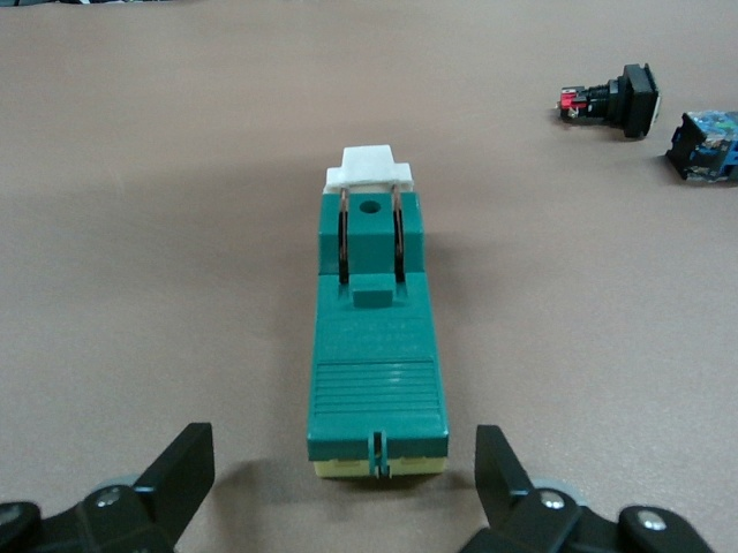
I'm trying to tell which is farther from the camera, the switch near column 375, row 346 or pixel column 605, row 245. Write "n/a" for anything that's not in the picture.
Pixel column 605, row 245 is farther.

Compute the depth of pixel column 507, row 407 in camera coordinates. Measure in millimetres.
That's 170 millimeters.

